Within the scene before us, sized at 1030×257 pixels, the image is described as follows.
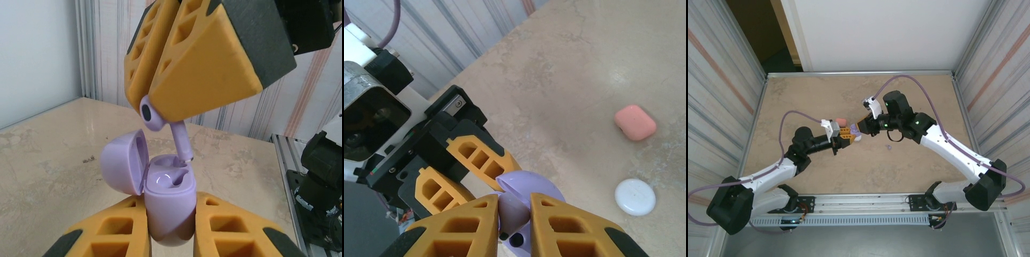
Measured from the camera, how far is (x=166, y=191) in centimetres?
7.3

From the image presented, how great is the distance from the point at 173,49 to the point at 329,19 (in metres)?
0.08

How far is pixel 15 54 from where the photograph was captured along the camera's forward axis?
2.033ft

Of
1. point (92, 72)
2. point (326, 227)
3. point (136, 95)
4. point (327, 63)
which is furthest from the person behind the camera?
point (92, 72)

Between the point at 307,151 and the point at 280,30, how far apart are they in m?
0.37

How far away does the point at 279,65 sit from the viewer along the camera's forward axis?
83mm

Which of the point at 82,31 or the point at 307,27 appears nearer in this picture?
the point at 307,27

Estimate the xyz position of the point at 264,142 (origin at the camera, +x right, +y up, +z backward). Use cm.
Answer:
(29.6, -4.6, -64.4)

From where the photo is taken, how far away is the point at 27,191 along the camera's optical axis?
1.236 feet

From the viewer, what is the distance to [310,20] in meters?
0.10

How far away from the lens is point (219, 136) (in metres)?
0.65

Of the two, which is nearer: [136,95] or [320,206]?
[136,95]

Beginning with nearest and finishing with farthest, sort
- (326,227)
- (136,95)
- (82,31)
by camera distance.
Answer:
1. (136,95)
2. (326,227)
3. (82,31)

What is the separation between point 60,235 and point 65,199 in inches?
2.78

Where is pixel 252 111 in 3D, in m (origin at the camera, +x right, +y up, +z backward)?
(0.281, 0.052, -0.697)

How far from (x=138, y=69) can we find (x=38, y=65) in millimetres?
767

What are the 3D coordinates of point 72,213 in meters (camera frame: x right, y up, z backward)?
(-0.161, -0.145, -0.346)

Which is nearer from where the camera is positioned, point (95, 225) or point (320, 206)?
point (95, 225)

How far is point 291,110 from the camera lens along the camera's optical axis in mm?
658

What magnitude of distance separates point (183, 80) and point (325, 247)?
423mm

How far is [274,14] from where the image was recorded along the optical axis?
78 mm

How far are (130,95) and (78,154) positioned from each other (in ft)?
1.48

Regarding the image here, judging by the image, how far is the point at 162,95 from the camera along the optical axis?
0.07 meters
